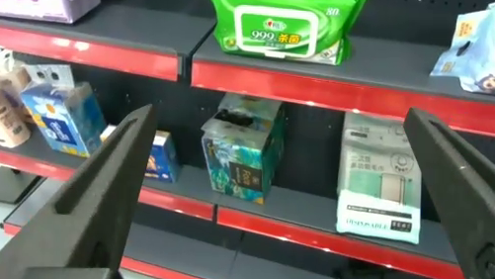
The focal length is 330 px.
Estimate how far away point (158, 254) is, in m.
0.979
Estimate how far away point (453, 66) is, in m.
0.450
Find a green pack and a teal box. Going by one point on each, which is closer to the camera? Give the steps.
Green pack: pixel (284, 15), depth ≈ 42.7 cm
Teal box: pixel (244, 150), depth ≈ 64.2 cm
Compare the depths: 42.7 < 64.2
Answer: green pack
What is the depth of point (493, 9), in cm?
39.3
